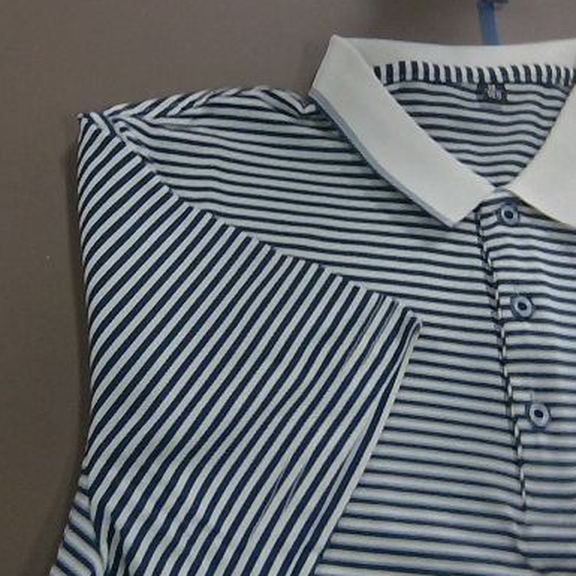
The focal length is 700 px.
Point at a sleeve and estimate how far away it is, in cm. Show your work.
Position in the image: (247, 367)
Edge pixels: (91, 365), (394, 392)
Apparent size = √((394 − 91)² + (392 − 365)²) = 304 px
Real size ≈ 13.0 cm
Depth = focal length × real size / apparent size = 700 × 13.0 / 304 = 29.9 cm
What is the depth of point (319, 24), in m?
0.390
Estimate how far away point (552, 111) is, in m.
0.382
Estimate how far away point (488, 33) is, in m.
0.403
